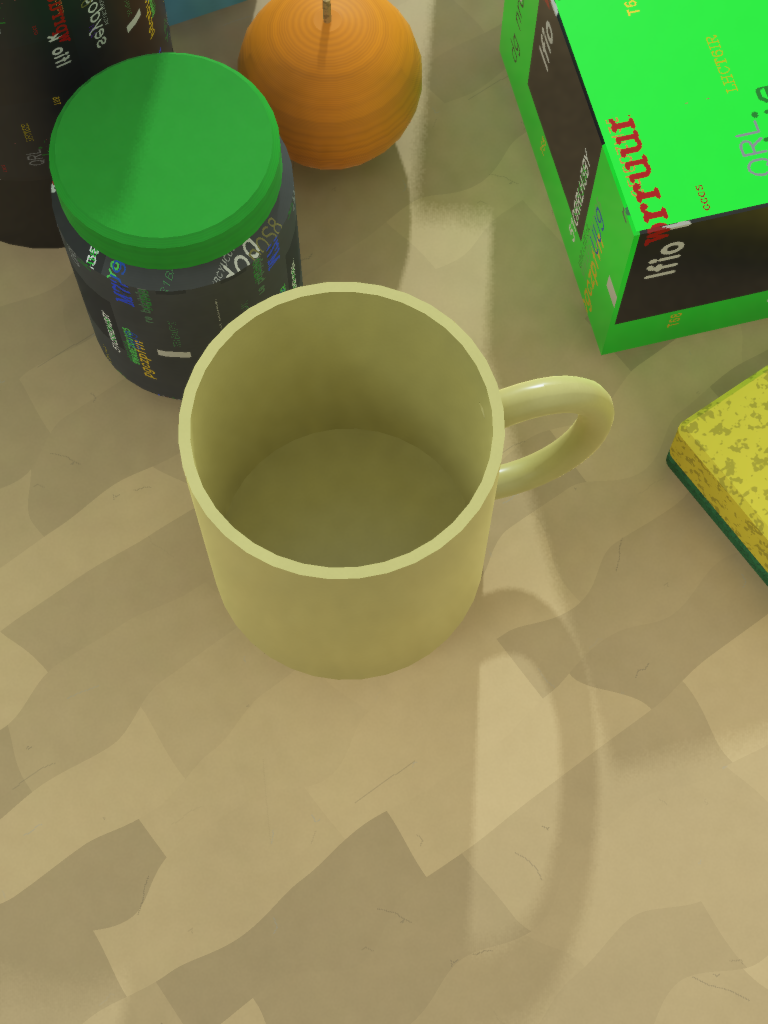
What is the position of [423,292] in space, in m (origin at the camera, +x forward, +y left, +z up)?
(0.528, -0.013, 0.071)

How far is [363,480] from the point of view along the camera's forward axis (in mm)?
499

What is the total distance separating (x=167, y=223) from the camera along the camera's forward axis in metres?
0.428

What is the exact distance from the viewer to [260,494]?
498 millimetres

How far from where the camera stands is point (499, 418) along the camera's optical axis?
41.2 cm

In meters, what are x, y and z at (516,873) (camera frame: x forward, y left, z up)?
(0.460, -0.037, -0.102)

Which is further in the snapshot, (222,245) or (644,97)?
(644,97)

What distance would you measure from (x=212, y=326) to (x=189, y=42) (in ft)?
0.488

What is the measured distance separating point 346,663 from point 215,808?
5.6cm

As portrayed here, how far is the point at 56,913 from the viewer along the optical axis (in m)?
0.455

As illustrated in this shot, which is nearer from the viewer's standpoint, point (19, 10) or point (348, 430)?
point (19, 10)

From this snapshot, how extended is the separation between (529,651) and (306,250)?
153 millimetres

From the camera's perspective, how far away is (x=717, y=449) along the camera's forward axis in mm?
480

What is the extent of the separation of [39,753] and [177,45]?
0.822 feet

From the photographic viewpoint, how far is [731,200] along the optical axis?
1.492ft

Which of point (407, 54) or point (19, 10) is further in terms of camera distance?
point (407, 54)

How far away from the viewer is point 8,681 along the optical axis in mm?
480
